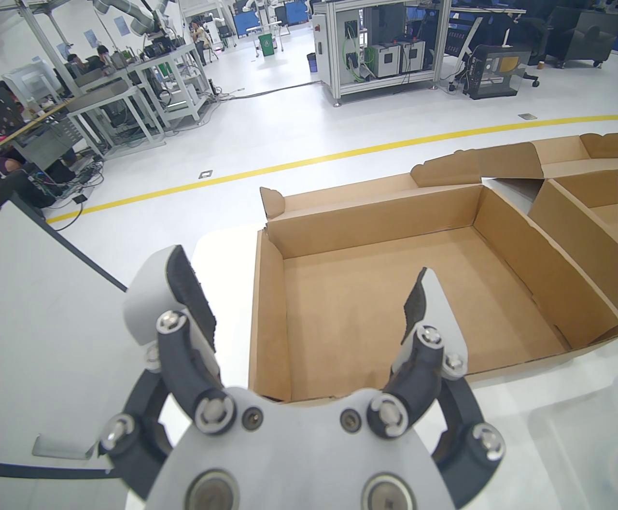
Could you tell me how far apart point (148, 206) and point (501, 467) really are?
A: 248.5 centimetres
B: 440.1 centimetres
A
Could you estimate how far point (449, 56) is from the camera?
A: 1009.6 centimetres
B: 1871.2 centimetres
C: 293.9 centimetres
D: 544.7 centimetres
C
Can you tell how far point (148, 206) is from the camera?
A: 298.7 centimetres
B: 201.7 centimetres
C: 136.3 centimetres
B
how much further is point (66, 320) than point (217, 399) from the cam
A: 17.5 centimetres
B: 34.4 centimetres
B
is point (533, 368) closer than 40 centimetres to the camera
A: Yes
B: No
A
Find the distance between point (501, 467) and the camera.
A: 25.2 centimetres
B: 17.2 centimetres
B
